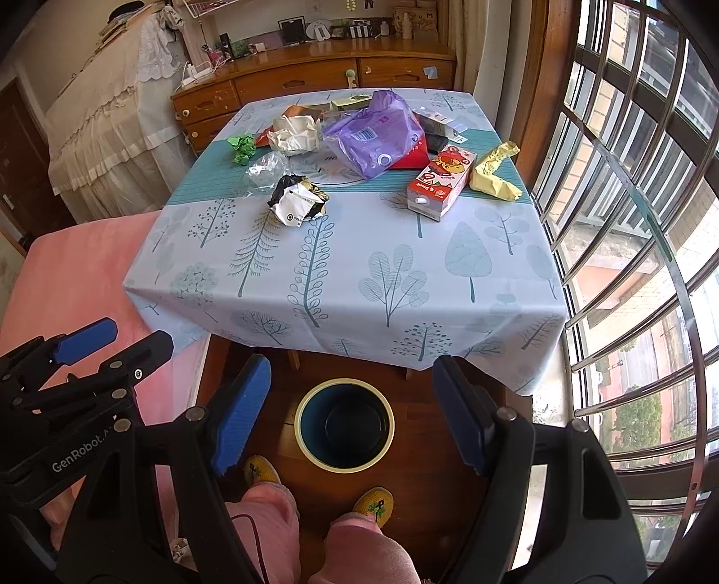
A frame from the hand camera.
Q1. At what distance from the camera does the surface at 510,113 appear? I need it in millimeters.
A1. Estimated at 640 mm.

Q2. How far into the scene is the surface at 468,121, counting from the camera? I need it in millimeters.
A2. 485 mm, roughly.

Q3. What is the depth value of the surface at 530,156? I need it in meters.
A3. Close to 0.659 m.

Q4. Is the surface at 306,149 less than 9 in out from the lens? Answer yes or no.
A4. no

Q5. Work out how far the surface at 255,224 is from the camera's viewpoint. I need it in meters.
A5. 0.374 m, roughly.

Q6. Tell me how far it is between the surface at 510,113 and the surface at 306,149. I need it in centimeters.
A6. I get 67.9 cm.

